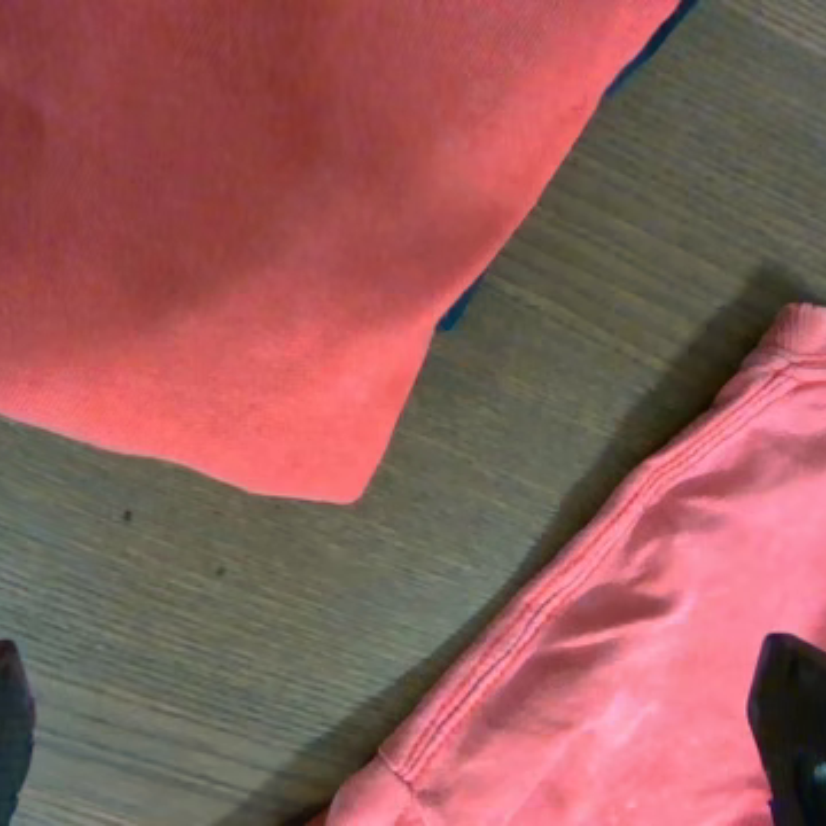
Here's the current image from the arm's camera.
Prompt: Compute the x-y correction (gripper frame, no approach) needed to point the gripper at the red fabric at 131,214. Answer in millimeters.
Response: To center the red fabric at 131,214 on the tool axis, the gripper moves 43 millimeters left and 48 millimeters up.

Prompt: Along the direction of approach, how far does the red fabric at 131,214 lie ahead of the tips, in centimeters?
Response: Only counting the approach direction, the red fabric at 131,214 is forward of the fingertip plane by 5.5 centimeters.

